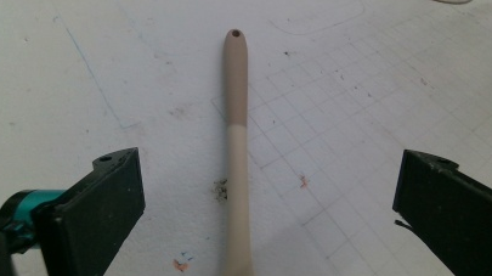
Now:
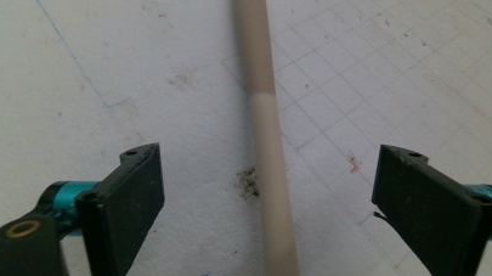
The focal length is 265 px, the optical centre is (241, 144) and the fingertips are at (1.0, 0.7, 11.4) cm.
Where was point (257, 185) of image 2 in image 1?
[227, 192]
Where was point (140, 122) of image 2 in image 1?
[146, 140]
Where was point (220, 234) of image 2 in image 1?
[197, 224]
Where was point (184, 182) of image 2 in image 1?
[174, 186]
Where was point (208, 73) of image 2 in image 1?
[199, 108]
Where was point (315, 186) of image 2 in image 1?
[272, 195]
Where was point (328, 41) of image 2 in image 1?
[294, 89]
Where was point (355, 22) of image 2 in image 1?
[317, 75]
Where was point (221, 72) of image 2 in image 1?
[210, 107]
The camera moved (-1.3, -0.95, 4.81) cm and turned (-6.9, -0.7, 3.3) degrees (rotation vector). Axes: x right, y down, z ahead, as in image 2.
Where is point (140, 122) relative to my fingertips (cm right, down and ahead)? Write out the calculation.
In image 1: (146, 140)
Lens distortion: small
Without the rotation = (146, 140) rotated by (6.9, 0.7, -3.3) degrees = (148, 113)
Shift in y = 113 − 122 = -9 px, too small to triangulate
Depth ≈ 13.9 cm
Right of the camera = (x − centre x) × depth ÷ focal length = (140 − 241) × 13.9 ÷ 265 = -5.3 cm
Down from the camera = (y − centre y) × depth ÷ focal length = (122 − 144) × 13.9 ÷ 265 = -1.2 cm
Offset = (right, down, depth) − fingertips = (-5.3, -1.2, 13.9) − (1.0, 0.7, 11.4) = (-6.3, -1.9, 2.5) cm
Between the fingers? no
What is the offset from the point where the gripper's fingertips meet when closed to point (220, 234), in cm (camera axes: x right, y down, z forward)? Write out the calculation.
In image 1: (197, 224)
Lens distortion: small
Without the rotation = (197, 224) rotated by (6.9, 0.7, -3.3) degrees = (205, 192)
Shift in y = 192 − 234 = -42 px
Pixels from centre = 192 − 144 = 48 px
Depth = (focal length × move down − pixels from centre × move ahead) ÷ shift = (265 × (-0.95) − 48 × 4.81) ÷ (-42) = (-251.75 − 230.88) ÷ (-42) = -482.63 ÷ (-42) = 11.5 cm
Right of the camera = (x − centre x) × depth ÷ focal length = (220 − 241) × 11.5 ÷ 265 = -0.9 cm
Down from the camera = (y − centre y) × depth ÷ focal length = (234 − 144) × 11.5 ÷ 265 = 3.9 cm
Offset = (right, down, depth) − fingertips = (-0.9, 3.9, 11.5) − (1.0, 0.7, 11.4) = (-1.9, 3.2, 0.1) cm
Between the fingers? no
